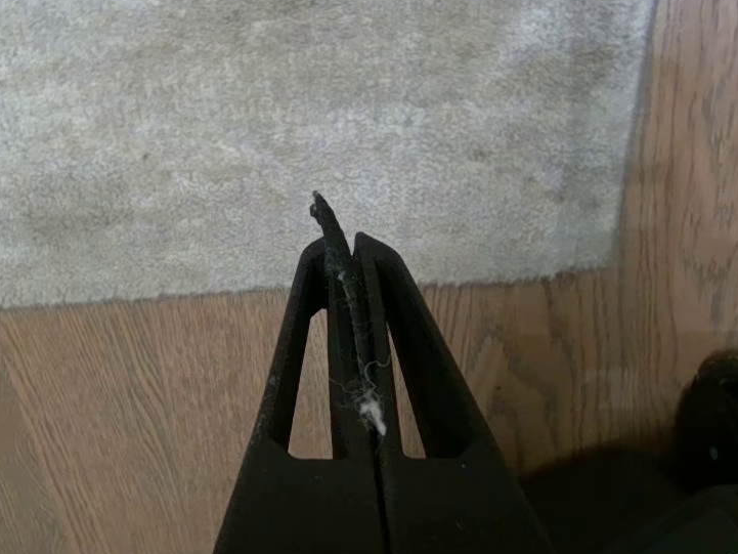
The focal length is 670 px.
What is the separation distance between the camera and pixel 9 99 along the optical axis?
0.424 metres

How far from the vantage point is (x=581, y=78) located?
1.474ft

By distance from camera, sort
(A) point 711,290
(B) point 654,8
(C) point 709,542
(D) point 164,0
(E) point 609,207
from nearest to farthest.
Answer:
1. (C) point 709,542
2. (D) point 164,0
3. (B) point 654,8
4. (E) point 609,207
5. (A) point 711,290

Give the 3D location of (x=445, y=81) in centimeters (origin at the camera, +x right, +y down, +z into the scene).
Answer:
(4.8, -12.8, 44.5)

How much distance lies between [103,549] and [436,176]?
46.7 centimetres

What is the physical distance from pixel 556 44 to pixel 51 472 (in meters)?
0.533

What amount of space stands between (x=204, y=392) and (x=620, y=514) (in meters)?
0.335

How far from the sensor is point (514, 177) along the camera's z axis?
47.1 cm

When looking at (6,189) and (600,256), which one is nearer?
(6,189)

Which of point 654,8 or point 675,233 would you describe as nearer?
point 654,8

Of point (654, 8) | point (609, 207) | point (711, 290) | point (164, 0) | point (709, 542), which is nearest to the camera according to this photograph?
point (709, 542)

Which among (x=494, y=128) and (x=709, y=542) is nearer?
(x=709, y=542)

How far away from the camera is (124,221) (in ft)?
1.526

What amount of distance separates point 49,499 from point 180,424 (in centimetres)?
15.6

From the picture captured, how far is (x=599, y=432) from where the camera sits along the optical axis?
0.596 meters

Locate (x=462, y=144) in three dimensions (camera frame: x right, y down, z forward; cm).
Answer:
(6.1, -8.9, 46.1)

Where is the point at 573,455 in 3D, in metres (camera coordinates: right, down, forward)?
(0.177, 0.157, 0.604)

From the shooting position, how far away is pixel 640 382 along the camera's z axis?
57.7cm

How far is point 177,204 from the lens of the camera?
1.523 ft

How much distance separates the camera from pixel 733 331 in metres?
0.562

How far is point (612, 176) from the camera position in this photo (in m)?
0.483

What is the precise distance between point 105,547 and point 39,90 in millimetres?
426

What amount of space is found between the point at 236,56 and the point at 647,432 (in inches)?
18.12
